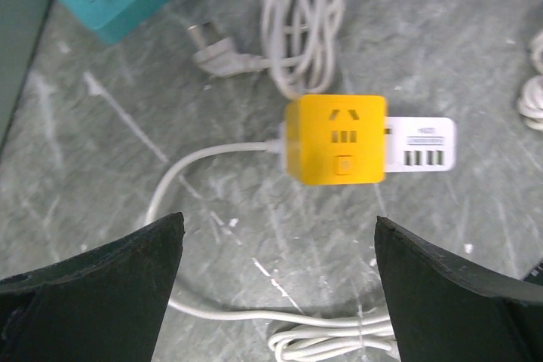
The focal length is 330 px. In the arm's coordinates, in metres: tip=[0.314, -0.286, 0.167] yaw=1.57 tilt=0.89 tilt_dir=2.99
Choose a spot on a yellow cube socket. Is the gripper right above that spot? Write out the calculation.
Yellow cube socket: pixel (335, 124)
Spot straight below the gripper: (255, 200)
Offset right in the picture ~ 0.045 m
Offset up in the picture ~ 0.056 m
Picture right, in the arm's axes = (cos(yaw), sin(yaw)) = (cos(1.57), sin(1.57)) = (0.001, 1.000)
Picture up, in the arm's axes = (-sin(yaw), cos(yaw)) = (-1.000, 0.001)
Move = offset right * picture right + offset up * picture up = 0.045 * (0.001, 1.000) + 0.056 * (-1.000, 0.001) = (-0.056, 0.045) m
Target = tip + move = (0.314, -0.286) + (-0.056, 0.045) = (0.258, -0.241) m
Distance to move = sqrt((-0.056)**2 + 0.045**2) = 0.072 m
Lined up (within 0.02 m)? 0.072 >= 0.02, so no
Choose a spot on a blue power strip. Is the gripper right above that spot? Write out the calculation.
Blue power strip: pixel (109, 16)
Spot straight below the gripper: (255, 200)
Offset right in the picture ~ -0.113 m
Offset up in the picture ~ 0.138 m
Picture right, in the arm's axes = (cos(yaw), sin(yaw)) = (cos(1.57), sin(1.57)) = (0.001, 1.000)
Picture up, in the arm's axes = (-sin(yaw), cos(yaw)) = (-1.000, 0.001)
Move = offset right * picture right + offset up * picture up = -0.113 * (0.001, 1.000) + 0.138 * (-1.000, 0.001) = (-0.138, -0.113) m
Target = tip + move = (0.314, -0.286) + (-0.138, -0.113) = (0.176, -0.399) m
Distance to move = sqrt((-0.138)**2 + (-0.113)**2) = 0.178 m
Lined up (within 0.02 m)? 0.178 >= 0.02, so no
